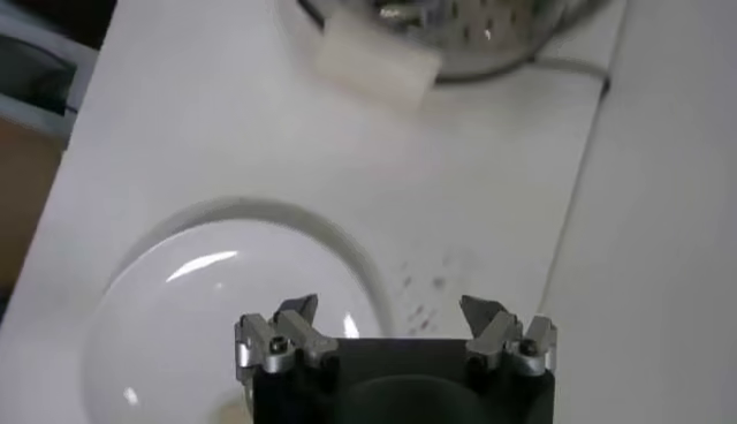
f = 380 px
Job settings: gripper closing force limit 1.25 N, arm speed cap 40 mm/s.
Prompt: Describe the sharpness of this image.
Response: Soft and somewhat blurry

Prompt: distance between point column 653, row 371 and the plate at column 206, row 300 (centimeters)? A rough figure will do. Use a full sentence.
Response: The plate at column 206, row 300 lies at a distance from point column 653, row 371 of about 63 cm.

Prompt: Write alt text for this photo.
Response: An open two-fingered gripper hovers over a white surface beside a round, glossy dish.

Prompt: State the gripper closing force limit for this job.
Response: The gripper closing force limit is 1.25 N.

Prompt: Pick the nearer of point column 653, row 371 and the plate at column 206, row 300. Use a full sentence.
Response: Comparing point column 653, row 371 with the plate at column 206, row 300, the nearer to the camera is the plate at column 206, row 300.

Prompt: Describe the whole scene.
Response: A black gripper with two metallic fingers reaches in from the bottom edge over a white surface. A round white plate sits at the lower left, and a blurry, pale rectangular object lies near a round, dark-rimmed item with holes at the top. Small grey spots mark the surface near the plate.

